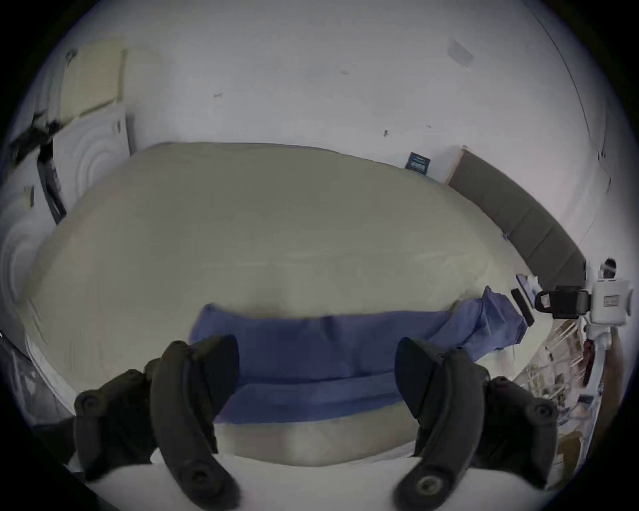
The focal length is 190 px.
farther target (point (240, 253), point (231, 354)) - point (240, 253)
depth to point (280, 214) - 41.6 cm
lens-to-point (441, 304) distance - 32.6 cm
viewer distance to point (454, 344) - 24.8 cm
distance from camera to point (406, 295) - 32.7 cm
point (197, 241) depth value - 31.3 cm
